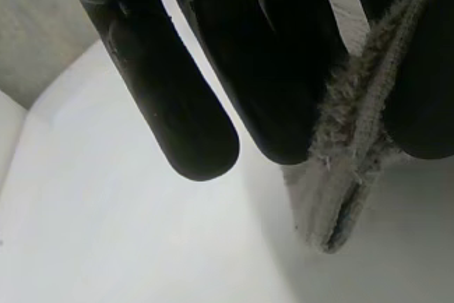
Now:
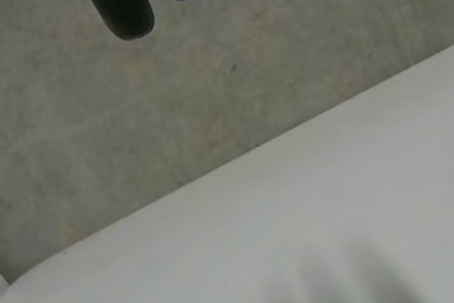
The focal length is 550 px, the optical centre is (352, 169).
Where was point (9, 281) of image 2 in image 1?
[26, 107]
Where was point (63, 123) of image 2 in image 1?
out of view
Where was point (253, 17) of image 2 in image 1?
out of view
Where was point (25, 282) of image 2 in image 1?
[43, 102]
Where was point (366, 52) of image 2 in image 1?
out of view
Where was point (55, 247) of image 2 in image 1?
[58, 67]
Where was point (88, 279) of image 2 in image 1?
[103, 79]
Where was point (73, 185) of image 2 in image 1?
out of view
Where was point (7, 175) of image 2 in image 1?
out of view
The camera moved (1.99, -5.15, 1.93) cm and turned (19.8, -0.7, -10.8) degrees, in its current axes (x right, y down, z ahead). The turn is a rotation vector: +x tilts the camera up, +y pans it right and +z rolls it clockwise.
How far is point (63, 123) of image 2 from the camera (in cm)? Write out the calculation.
Same point in image 1: out of view, so can't triangulate
Depth ≈ 63.3 cm
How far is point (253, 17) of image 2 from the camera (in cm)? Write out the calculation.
Same point in image 1: out of view, so can't triangulate
Depth ≈ 65.7 cm
